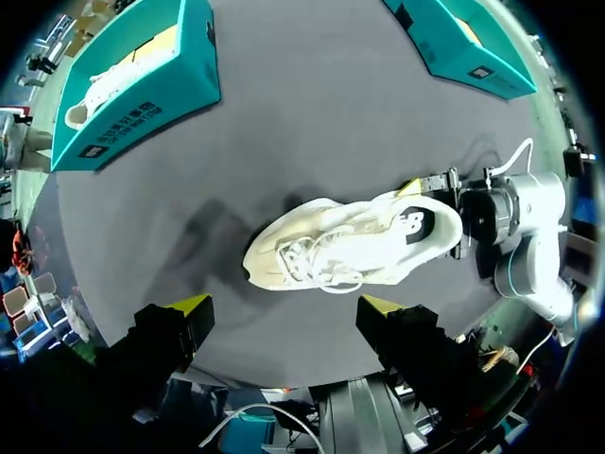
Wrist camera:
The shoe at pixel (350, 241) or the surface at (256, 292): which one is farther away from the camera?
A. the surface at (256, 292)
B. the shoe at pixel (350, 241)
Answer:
A
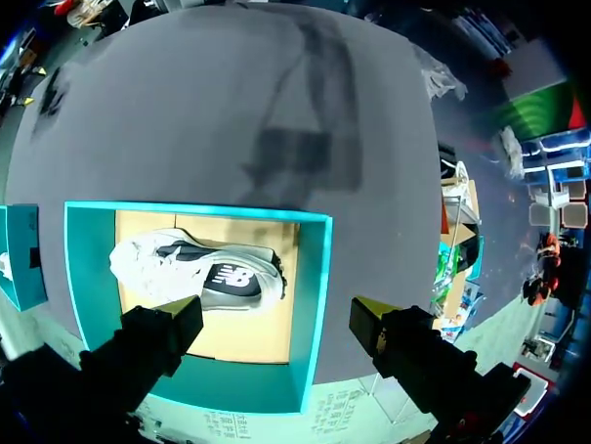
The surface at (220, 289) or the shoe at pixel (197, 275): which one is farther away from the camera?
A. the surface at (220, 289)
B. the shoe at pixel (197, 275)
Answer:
A
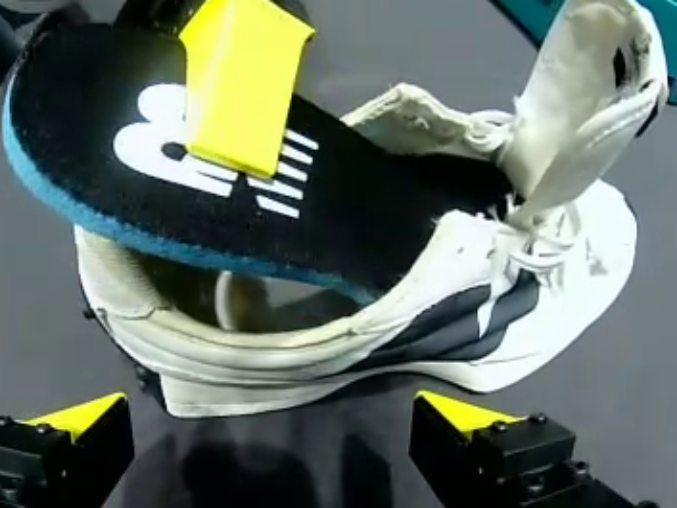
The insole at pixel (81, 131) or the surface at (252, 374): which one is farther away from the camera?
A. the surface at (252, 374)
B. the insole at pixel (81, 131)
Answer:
A
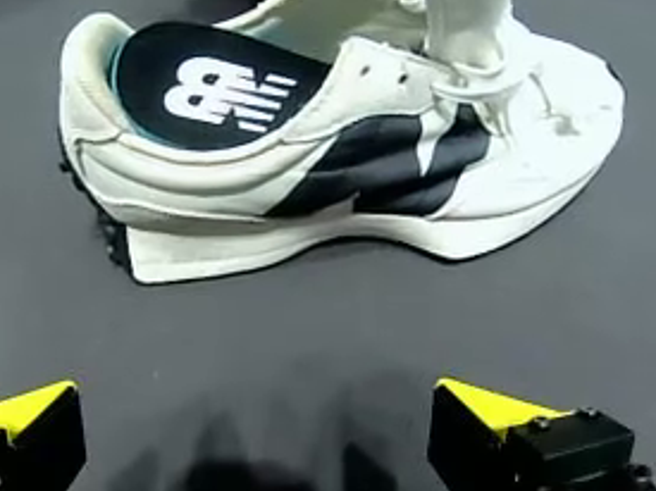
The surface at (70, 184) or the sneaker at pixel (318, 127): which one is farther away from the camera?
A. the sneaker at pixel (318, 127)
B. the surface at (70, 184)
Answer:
B
